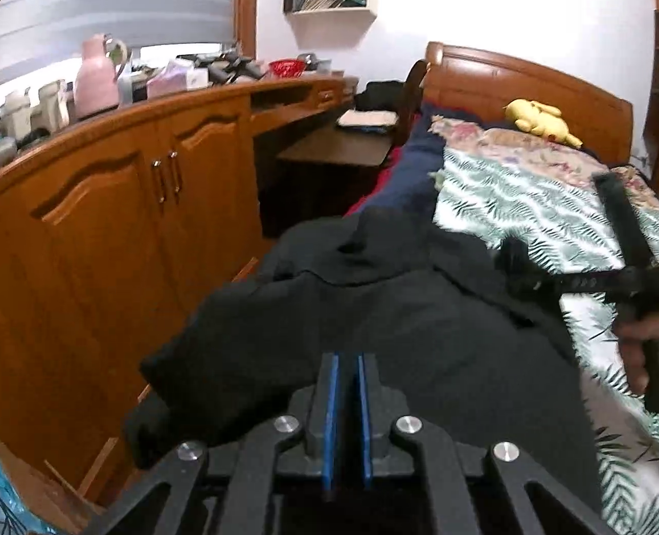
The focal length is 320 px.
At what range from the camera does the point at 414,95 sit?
1.119 m

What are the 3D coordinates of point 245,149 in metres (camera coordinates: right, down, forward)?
(-0.269, -0.374, 0.927)

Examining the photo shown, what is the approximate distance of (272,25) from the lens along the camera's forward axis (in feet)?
4.779

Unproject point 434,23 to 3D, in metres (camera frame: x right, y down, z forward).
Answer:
(0.620, -1.553, 1.450)

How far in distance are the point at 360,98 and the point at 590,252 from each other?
5.153 ft

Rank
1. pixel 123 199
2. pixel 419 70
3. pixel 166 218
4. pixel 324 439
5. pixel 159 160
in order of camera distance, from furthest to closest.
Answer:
1. pixel 419 70
2. pixel 166 218
3. pixel 159 160
4. pixel 123 199
5. pixel 324 439

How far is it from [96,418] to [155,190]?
0.556 metres

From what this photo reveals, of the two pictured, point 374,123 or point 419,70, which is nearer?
point 419,70

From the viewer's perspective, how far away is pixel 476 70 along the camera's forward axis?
1480mm

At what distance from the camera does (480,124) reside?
4.716 feet

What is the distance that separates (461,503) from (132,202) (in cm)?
71.0

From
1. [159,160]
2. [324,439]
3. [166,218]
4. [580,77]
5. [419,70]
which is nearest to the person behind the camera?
[324,439]

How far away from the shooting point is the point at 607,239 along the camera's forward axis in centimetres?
54.8

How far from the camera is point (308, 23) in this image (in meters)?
1.666

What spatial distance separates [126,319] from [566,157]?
1896mm

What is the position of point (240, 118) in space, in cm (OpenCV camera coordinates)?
(-27.5, -45.4, 85.3)

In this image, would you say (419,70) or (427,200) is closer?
(427,200)

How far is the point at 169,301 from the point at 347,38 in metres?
1.924

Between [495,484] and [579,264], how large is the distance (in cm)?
57.9

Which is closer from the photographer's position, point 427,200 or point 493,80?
point 427,200

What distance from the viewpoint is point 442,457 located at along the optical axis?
6.4cm

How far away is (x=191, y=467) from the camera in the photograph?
62 millimetres

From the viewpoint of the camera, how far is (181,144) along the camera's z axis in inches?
25.92
